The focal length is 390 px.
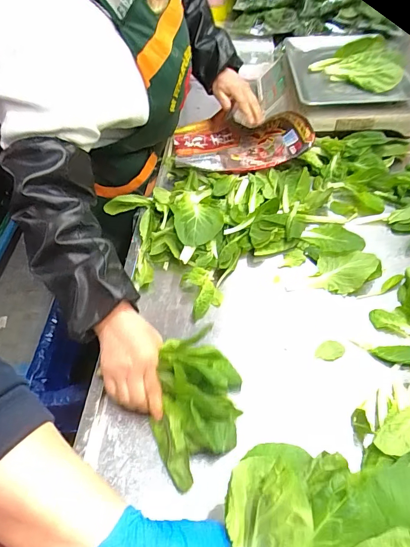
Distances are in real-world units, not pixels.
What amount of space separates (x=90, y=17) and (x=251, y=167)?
0.38m

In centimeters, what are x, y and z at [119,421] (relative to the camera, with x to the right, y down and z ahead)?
(-11.5, 20.0, 51.9)

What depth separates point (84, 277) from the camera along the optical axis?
19.69 inches

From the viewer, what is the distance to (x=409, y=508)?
0.27 meters

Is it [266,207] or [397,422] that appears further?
[266,207]

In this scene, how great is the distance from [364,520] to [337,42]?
111.2cm

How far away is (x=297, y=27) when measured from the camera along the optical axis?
1.25 metres

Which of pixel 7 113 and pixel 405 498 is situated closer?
pixel 405 498

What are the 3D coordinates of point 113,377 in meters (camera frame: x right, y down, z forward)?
(-0.117, 0.133, 0.493)

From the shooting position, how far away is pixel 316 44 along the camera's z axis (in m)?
1.06

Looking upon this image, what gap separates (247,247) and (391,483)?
1.579 feet

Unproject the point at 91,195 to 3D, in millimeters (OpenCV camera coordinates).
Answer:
(-169, -116, 583)

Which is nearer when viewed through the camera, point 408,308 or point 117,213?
point 408,308

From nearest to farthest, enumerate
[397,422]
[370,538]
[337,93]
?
[370,538] < [397,422] < [337,93]

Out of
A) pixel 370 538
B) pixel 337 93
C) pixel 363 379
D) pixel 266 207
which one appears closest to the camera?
pixel 370 538

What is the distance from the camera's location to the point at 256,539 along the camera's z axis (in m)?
0.27

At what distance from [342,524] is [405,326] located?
418mm

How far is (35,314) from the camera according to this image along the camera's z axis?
1650 mm

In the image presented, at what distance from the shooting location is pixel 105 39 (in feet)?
1.97

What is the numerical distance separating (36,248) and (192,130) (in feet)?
1.89

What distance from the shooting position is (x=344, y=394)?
1.954 ft

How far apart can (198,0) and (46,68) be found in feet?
1.15

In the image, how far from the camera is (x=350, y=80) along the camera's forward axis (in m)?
0.89
